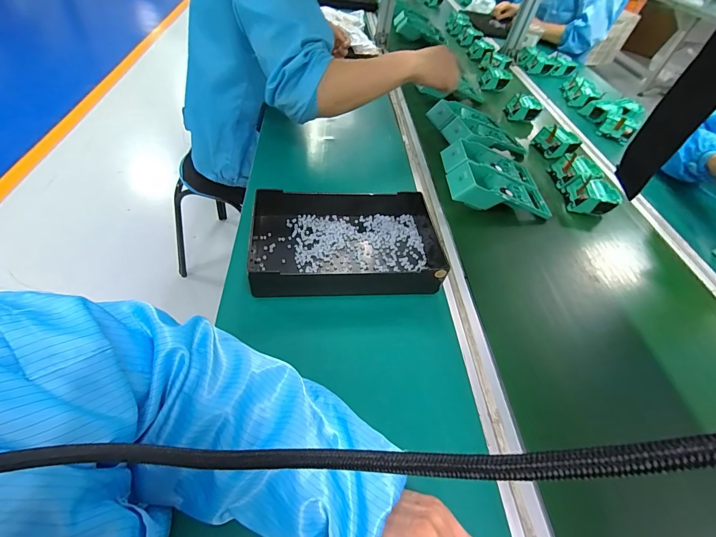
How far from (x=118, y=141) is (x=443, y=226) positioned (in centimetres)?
204.8

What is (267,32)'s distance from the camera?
0.560 m

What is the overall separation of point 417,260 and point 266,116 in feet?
1.563

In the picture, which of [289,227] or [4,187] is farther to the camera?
[4,187]

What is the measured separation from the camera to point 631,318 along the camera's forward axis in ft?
2.883

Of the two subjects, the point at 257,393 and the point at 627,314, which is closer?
the point at 257,393

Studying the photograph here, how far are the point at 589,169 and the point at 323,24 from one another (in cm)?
58.4

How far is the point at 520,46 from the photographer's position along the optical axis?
1.195 m

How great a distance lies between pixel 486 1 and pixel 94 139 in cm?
211.5

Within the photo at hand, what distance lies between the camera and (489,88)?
3.366 ft

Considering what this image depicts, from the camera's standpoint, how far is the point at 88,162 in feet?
5.721

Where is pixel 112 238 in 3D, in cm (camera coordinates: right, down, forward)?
(-123.0, -15.0, 168.2)

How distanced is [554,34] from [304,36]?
1.247 meters

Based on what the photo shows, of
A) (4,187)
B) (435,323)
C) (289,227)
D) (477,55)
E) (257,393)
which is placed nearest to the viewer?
(257,393)

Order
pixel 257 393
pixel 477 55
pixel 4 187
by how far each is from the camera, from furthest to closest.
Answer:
pixel 4 187 → pixel 477 55 → pixel 257 393

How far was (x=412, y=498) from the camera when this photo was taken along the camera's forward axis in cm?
29.2

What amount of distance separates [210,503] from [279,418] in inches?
3.14

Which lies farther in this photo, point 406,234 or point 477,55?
point 477,55

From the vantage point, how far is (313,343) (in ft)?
1.399

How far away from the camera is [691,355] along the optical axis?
792 mm

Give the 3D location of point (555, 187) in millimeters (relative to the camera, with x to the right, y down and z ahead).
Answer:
(407, -169, 742)

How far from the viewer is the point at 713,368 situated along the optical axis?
75.9 centimetres

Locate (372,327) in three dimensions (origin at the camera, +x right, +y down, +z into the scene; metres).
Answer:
(0.017, 0.074, 0.442)
